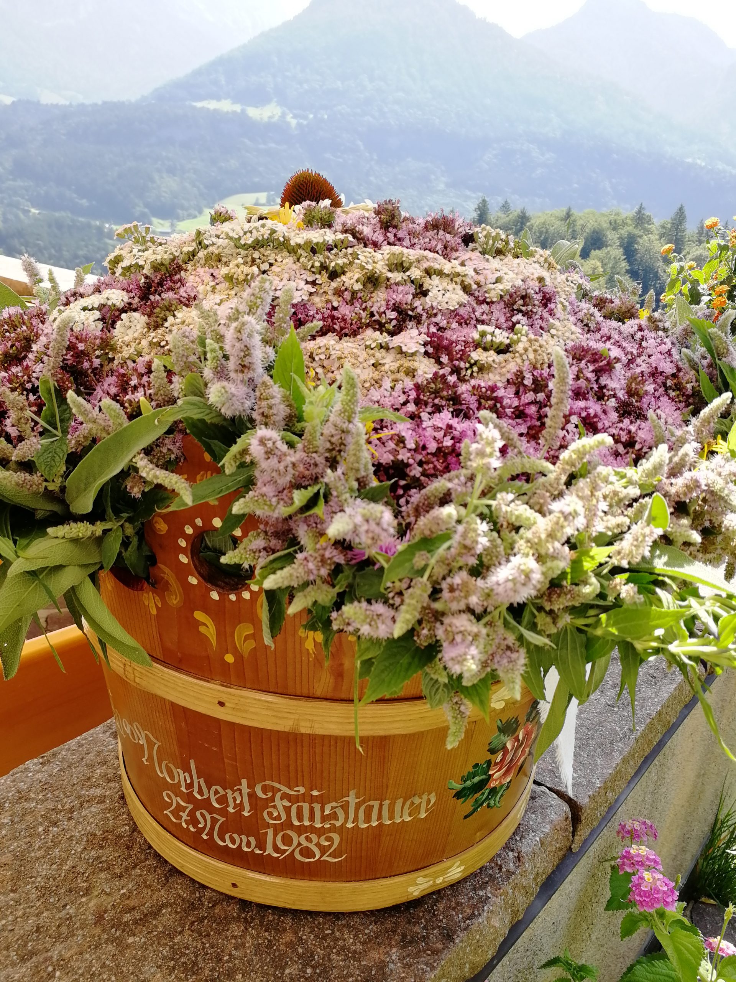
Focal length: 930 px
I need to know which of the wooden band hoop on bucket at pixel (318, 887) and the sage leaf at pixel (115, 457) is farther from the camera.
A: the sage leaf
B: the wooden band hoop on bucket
B: the wooden band hoop on bucket
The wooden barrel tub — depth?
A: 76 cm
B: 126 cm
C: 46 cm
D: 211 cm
A: 76 cm
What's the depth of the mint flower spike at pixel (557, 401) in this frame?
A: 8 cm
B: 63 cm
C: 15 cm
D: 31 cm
B: 63 cm
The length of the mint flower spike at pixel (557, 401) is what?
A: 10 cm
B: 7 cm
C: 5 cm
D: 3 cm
B: 7 cm
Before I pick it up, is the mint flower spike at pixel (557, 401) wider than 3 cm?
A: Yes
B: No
B: No
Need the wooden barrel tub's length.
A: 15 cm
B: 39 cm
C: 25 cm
B: 39 cm
